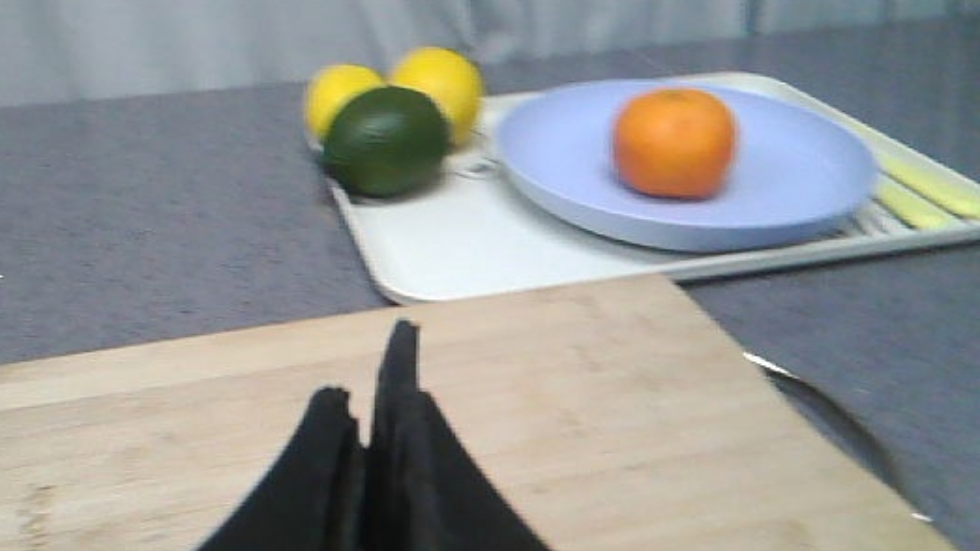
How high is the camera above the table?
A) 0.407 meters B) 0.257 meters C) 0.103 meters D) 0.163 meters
B
